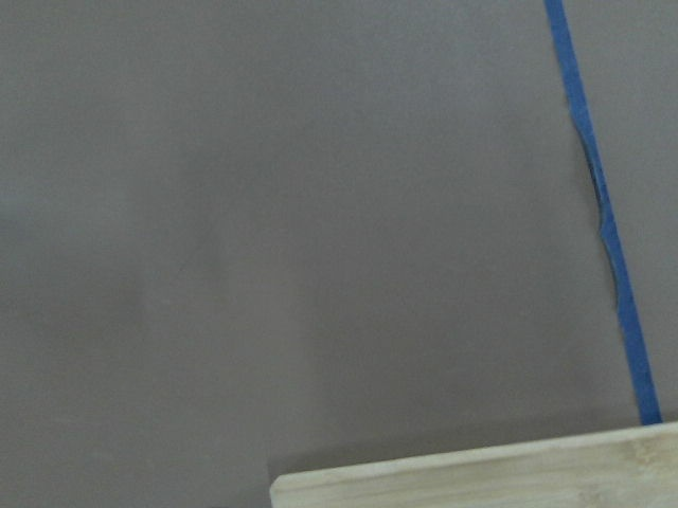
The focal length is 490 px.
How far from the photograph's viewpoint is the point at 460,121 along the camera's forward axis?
0.282 metres

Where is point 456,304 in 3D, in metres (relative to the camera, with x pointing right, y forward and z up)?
(0.064, 0.270, -0.029)

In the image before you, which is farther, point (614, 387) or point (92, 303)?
point (92, 303)

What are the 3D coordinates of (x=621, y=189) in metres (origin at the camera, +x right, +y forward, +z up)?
(0.152, 0.264, 0.034)

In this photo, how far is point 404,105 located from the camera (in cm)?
28.8

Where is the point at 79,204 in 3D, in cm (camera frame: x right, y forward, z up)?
(-16.5, 31.0, 3.0)

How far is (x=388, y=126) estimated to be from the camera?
0.944 ft

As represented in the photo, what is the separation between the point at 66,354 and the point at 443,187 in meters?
0.247

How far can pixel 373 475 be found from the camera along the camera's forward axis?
24.8 cm

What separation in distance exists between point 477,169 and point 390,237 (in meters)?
0.062

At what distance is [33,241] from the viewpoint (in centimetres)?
31.1

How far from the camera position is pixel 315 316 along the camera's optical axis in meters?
0.279

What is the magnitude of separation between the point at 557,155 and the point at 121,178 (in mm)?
261

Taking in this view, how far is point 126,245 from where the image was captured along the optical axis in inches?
11.88

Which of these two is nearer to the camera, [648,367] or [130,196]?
[648,367]

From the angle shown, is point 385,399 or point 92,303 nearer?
point 385,399

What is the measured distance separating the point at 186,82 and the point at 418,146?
0.152 m

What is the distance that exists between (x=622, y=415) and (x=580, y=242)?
0.299ft

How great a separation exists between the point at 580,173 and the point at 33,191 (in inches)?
13.12

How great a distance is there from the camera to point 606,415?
0.251 m

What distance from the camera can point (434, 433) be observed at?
262 millimetres
